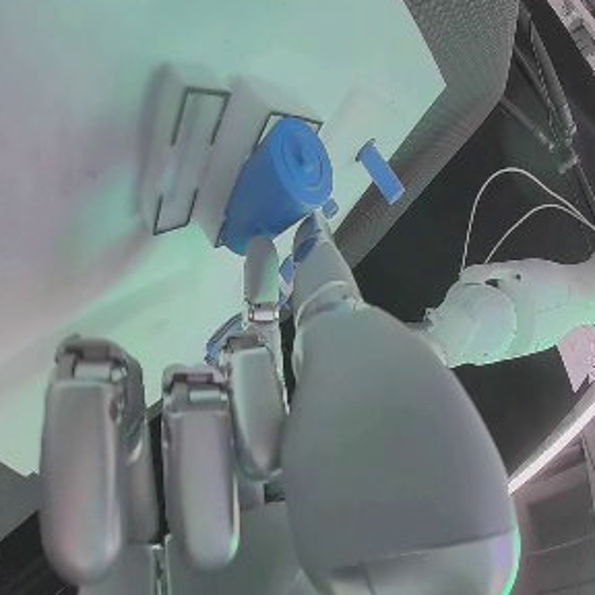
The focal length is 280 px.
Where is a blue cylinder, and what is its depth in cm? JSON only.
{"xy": [288, 174], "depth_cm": 9.9}
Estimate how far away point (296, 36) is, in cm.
8.9
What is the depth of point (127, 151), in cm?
7.9
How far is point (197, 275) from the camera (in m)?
0.185
